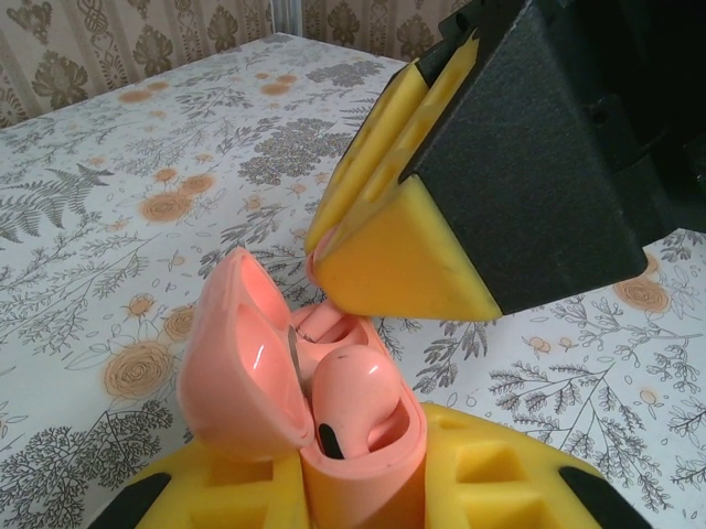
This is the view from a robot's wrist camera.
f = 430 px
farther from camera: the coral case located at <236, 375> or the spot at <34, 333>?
the spot at <34, 333>
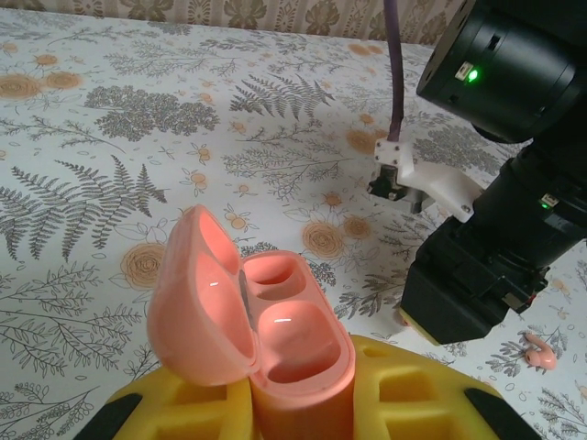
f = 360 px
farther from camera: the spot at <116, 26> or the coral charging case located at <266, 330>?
the spot at <116, 26>
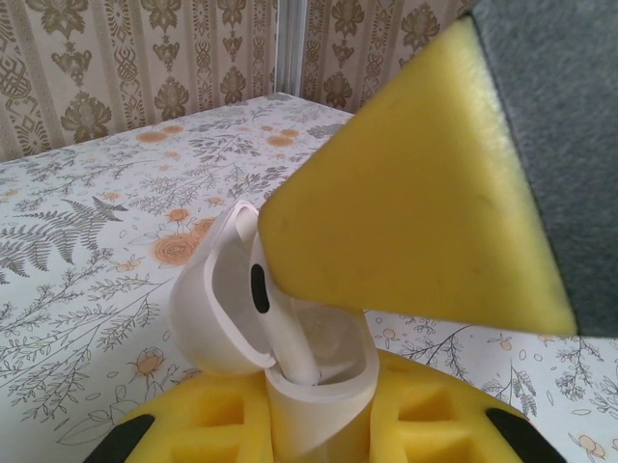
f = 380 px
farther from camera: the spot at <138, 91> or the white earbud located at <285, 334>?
the spot at <138, 91>
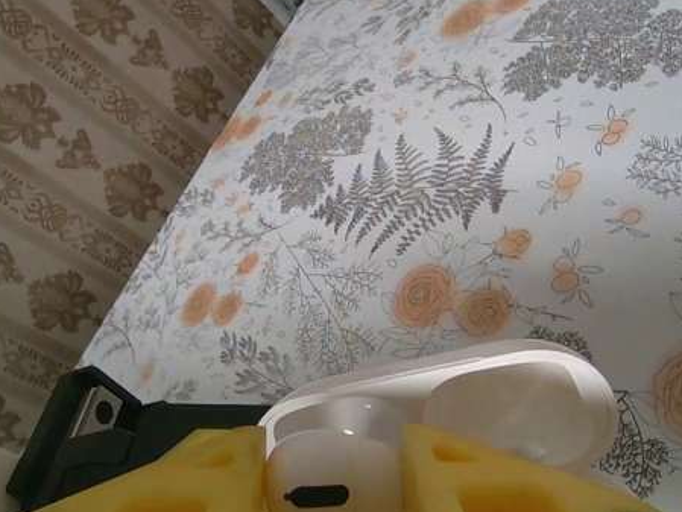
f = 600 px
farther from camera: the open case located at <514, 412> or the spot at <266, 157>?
the spot at <266, 157>
